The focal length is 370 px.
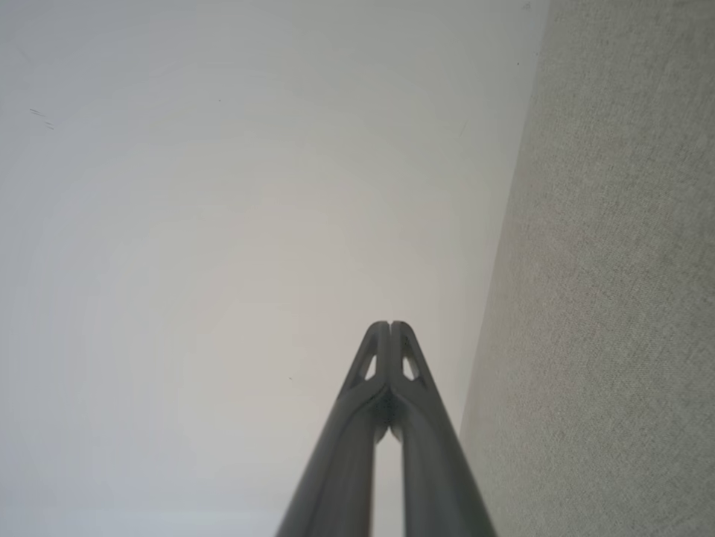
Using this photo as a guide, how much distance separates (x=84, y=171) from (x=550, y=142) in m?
0.580

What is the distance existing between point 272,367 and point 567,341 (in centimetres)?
52.8

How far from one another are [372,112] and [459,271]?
0.280 meters

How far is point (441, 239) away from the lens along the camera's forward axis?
0.573m

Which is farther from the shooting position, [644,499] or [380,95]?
[380,95]

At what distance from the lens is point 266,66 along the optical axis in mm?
477

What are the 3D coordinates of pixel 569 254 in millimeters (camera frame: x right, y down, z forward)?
(136, -9, 226)

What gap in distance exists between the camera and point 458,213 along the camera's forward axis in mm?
564

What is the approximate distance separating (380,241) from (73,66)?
451 mm

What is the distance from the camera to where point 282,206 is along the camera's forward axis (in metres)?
0.540

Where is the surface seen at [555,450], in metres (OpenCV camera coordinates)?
(0.139, 0.128, 0.248)

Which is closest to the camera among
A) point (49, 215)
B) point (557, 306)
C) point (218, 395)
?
point (557, 306)

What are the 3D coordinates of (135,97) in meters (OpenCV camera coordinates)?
(-0.283, -0.219, 0.485)

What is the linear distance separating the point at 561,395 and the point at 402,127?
1.349 feet

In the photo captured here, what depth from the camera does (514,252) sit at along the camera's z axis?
331 millimetres

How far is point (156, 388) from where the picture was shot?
2.226 ft

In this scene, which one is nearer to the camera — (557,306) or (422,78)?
(557,306)

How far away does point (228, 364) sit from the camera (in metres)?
0.660

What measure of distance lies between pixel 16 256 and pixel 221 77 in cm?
41.4

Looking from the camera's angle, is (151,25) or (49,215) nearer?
(151,25)

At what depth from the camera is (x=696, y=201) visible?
132 mm

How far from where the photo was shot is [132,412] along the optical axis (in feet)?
2.306

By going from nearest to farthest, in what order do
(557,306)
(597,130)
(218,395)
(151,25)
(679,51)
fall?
1. (679,51)
2. (597,130)
3. (557,306)
4. (151,25)
5. (218,395)
